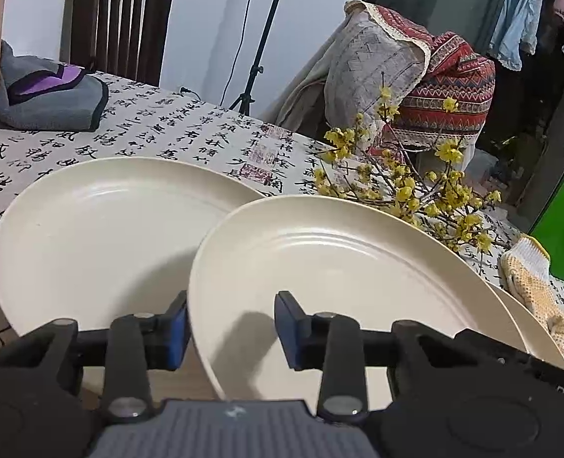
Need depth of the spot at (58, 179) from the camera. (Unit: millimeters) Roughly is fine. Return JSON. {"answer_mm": 216}
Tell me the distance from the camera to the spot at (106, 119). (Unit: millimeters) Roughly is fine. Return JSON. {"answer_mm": 367}
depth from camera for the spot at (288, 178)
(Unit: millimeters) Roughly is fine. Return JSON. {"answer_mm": 393}
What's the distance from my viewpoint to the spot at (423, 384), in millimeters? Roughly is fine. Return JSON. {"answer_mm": 68}
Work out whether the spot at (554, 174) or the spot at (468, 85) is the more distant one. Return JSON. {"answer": "spot at (554, 174)"}
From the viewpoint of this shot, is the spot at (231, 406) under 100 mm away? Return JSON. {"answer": true}
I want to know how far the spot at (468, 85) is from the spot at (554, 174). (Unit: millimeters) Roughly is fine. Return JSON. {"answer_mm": 3131}
